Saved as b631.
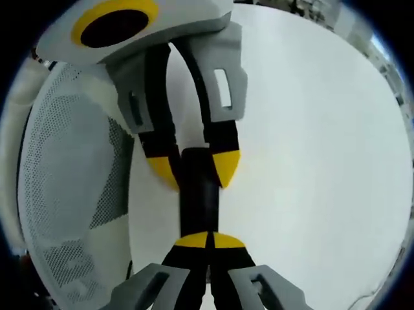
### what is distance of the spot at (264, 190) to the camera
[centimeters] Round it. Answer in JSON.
{"result_cm": 13}

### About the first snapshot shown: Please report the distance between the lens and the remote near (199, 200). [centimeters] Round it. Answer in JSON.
{"result_cm": 13}

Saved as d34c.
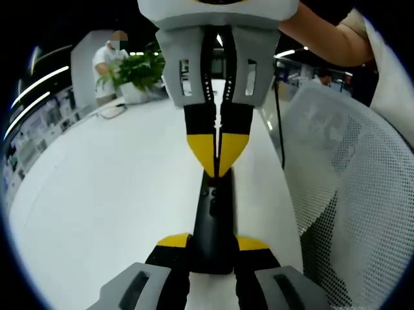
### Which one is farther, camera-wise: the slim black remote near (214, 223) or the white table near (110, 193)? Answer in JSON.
{"result": "white table"}

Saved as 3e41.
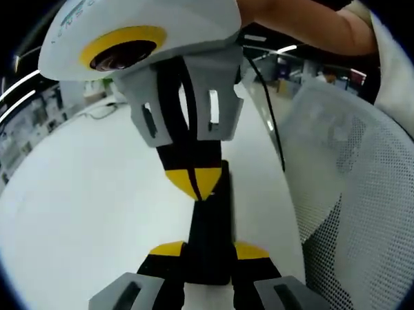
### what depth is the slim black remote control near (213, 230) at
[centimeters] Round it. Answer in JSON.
{"result_cm": 12}

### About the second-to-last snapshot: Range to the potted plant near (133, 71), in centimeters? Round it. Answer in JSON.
{"result_cm": 43}

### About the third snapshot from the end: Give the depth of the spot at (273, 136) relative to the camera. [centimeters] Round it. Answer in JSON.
{"result_cm": 14}

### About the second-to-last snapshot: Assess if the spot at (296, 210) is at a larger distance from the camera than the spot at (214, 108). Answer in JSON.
{"result": true}

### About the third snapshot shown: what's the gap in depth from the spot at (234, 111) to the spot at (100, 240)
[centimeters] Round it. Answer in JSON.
{"result_cm": 2}

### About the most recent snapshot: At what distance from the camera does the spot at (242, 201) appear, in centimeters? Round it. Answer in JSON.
{"result_cm": 16}

